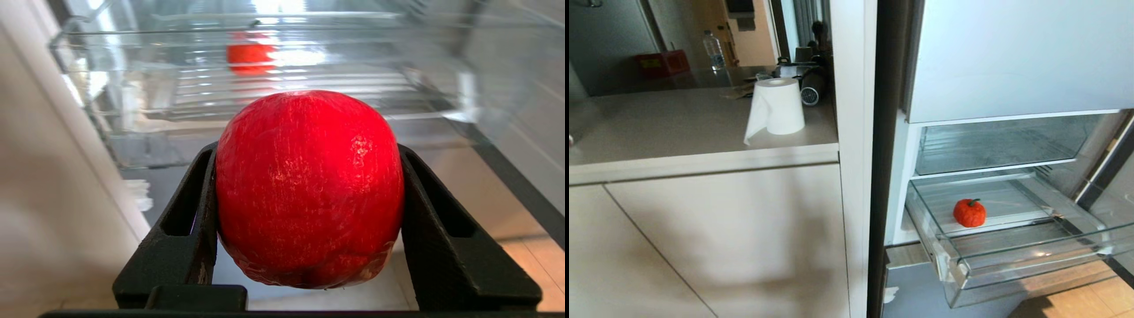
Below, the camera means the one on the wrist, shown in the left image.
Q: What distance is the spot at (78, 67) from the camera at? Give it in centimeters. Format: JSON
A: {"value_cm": 44.2}
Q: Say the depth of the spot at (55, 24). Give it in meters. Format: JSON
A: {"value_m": 0.396}
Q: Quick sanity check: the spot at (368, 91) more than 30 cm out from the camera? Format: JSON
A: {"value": true}
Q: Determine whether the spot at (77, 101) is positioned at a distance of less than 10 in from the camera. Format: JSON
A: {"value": false}
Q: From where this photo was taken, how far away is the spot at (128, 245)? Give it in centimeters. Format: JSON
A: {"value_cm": 81.3}
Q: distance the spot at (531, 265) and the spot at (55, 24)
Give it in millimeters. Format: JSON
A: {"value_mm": 1601}
